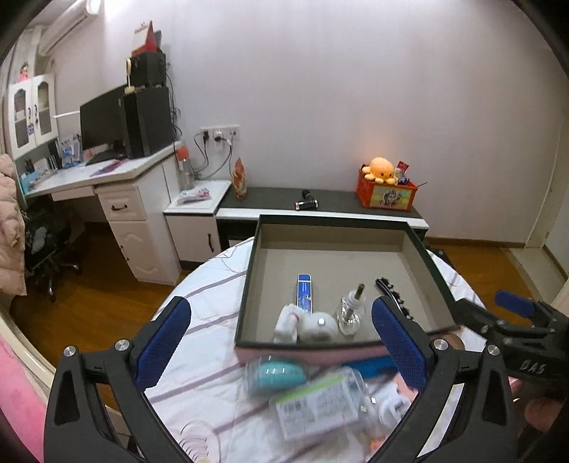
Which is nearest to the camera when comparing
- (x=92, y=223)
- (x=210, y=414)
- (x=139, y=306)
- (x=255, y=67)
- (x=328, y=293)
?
(x=210, y=414)

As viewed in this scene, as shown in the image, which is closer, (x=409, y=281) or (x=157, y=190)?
(x=409, y=281)

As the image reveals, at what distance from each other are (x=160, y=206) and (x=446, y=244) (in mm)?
2194

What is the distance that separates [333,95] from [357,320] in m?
1.191

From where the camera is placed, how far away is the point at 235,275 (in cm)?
33.7

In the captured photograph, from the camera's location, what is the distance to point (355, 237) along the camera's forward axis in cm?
38.7

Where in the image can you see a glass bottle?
[351,313]

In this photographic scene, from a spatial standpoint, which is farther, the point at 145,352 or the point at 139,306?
the point at 139,306

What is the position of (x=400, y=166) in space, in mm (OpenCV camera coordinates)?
(774, -434, 1197)

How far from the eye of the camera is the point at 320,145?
3.939 feet

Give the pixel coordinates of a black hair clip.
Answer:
(393, 295)

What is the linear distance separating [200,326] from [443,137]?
1.647m

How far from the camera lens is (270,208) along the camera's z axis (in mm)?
1140

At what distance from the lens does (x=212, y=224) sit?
3.575 feet

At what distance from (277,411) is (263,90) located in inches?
51.26

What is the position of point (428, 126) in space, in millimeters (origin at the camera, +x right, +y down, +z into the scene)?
(963, -695, 1041)

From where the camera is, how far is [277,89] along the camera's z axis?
3.350 feet

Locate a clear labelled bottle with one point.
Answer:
(316, 406)

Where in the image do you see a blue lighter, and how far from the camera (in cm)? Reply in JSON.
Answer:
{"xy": [304, 293], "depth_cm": 28.6}

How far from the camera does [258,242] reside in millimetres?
346

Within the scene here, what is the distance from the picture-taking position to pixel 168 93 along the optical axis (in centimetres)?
95.0

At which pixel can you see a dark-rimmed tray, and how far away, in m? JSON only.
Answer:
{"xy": [248, 285], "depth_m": 0.266}
